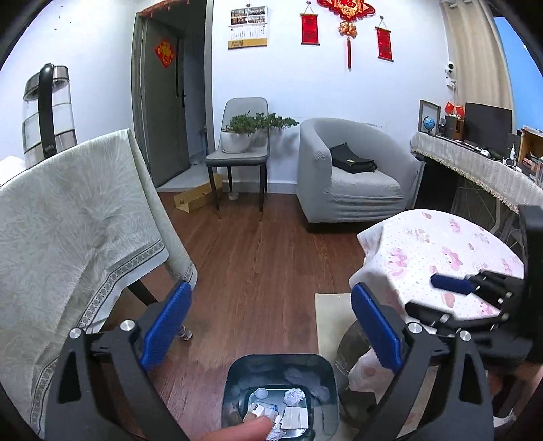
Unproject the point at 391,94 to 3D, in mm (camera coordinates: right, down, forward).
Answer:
(989, -1062, 1238)

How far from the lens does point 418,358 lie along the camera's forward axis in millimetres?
49

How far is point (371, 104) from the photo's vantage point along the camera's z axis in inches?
51.94

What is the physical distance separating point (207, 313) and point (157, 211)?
545 millimetres

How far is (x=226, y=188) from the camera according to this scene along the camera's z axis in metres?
1.789

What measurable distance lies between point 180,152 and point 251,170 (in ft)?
4.276

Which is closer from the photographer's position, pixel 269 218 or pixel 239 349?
pixel 239 349

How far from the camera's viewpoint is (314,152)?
0.960m

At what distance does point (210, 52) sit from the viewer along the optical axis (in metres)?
1.214

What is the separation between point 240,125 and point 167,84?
1.559 meters

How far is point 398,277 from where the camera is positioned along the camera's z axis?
253 millimetres

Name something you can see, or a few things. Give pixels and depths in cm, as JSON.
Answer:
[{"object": "floor", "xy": [257, 257], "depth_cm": 108.7}]

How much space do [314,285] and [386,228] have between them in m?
0.614

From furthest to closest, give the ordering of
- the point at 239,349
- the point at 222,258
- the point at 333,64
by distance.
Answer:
the point at 333,64
the point at 222,258
the point at 239,349

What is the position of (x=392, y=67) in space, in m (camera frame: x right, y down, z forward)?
(0.999, -1.281, 1.103)

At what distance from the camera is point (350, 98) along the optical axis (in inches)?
52.27

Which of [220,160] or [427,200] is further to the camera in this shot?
[427,200]

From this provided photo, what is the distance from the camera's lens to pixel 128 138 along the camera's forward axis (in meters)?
0.301
